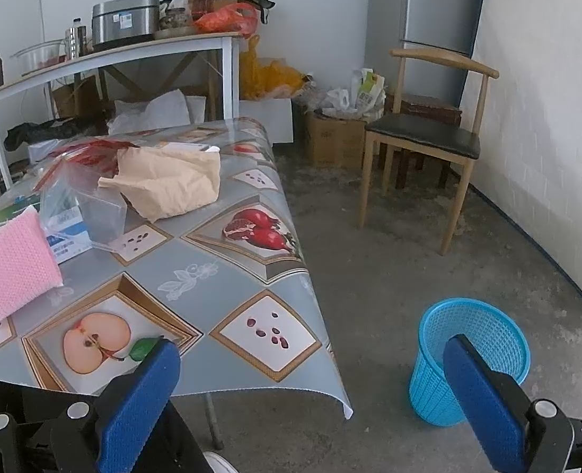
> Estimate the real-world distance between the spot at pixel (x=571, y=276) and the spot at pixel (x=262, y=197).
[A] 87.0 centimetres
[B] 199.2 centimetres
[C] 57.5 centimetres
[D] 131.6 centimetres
[D]
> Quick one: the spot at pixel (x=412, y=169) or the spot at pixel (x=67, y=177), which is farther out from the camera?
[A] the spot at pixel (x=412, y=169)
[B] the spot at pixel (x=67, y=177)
[A]
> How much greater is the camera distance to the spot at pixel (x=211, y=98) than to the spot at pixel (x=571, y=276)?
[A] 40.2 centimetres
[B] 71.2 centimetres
[B]
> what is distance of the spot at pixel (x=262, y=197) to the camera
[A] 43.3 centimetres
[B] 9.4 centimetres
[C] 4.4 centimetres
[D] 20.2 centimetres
[A]
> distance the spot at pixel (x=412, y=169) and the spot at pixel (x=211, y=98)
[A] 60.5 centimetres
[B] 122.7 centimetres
[B]
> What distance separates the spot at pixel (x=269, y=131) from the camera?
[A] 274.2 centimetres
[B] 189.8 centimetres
[B]
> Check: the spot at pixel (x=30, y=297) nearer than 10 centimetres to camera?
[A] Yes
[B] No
[B]
